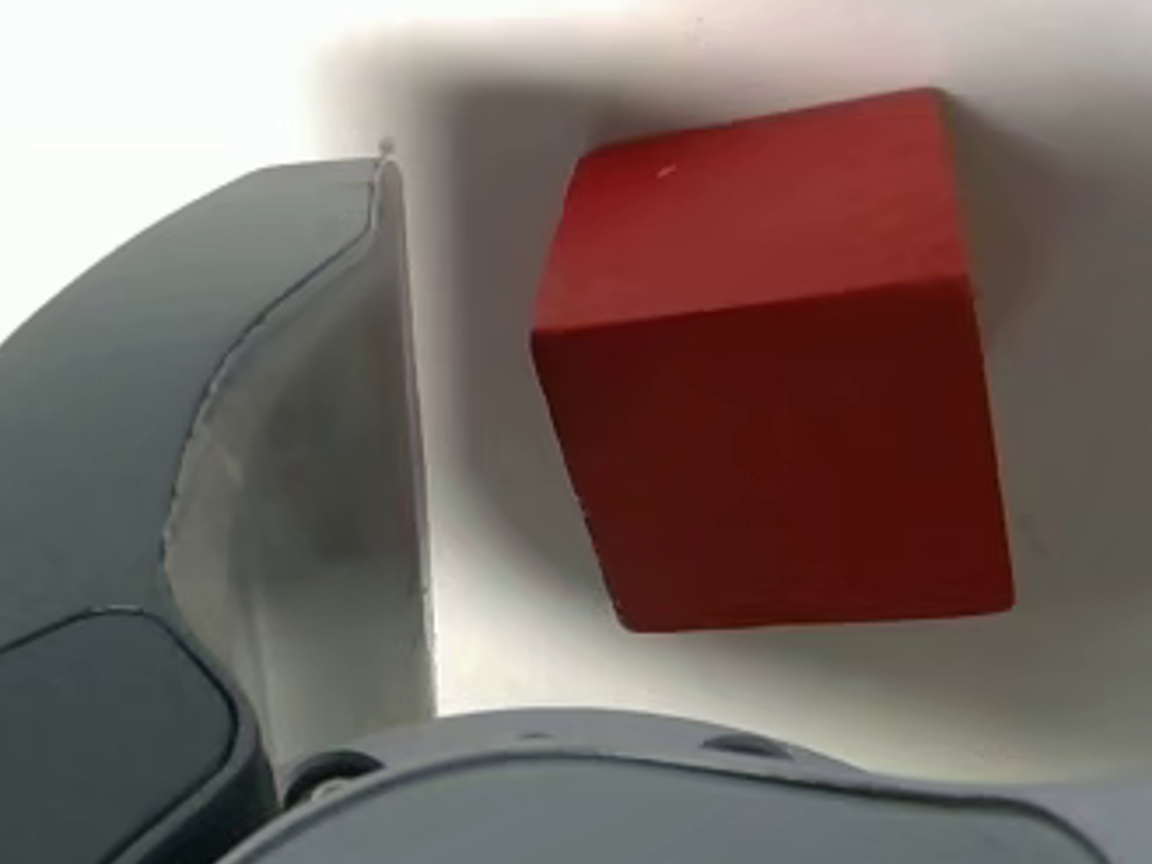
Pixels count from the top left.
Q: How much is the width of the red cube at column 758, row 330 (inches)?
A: The red cube at column 758, row 330: about 1.5 in.
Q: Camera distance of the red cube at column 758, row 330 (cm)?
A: 12.1 cm.
